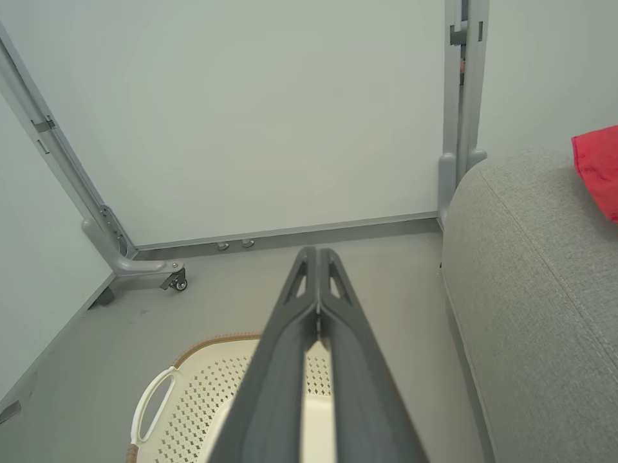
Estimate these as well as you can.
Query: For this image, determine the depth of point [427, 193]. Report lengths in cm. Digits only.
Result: 78.1
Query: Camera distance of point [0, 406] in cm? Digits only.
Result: 56.7
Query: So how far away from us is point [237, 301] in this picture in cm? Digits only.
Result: 78.0
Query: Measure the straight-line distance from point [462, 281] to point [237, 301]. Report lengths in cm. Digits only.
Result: 53.3
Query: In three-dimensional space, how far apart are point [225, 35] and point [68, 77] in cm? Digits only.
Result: 38.7
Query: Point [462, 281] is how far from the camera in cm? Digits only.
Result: 42.6
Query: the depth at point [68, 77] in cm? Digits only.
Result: 69.4
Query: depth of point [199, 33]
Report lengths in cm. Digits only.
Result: 62.7
